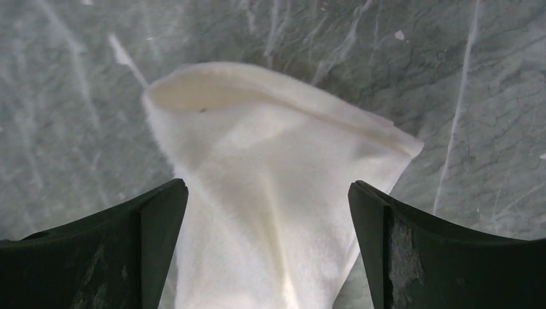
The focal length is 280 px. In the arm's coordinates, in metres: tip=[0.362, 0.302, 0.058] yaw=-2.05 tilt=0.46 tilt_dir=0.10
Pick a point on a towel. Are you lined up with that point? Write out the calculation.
Towel: pixel (268, 145)
Spot straight below the gripper: (284, 156)
Gap right in the picture ≈ -0.010 m
Gap up in the picture ≈ 0.007 m
Picture right, in the arm's axes = (cos(yaw), sin(yaw)) = (cos(-2.05), sin(-2.05)) = (-0.461, -0.887)
Picture up, in the arm's axes = (-sin(yaw), cos(yaw)) = (0.887, -0.461)
Move = gap right · picture right + gap up · picture up = -0.010 · (-0.461, -0.887) + 0.007 · (0.887, -0.461) = (0.011, 0.006) m
Goal = tip + move = (0.362, 0.302) + (0.011, 0.006) = (0.373, 0.308) m
Distance to move = √(0.011² + 0.006²) = 0.013 m
Lined up (within 0.02 m)? 0.013 < 0.02, so yes
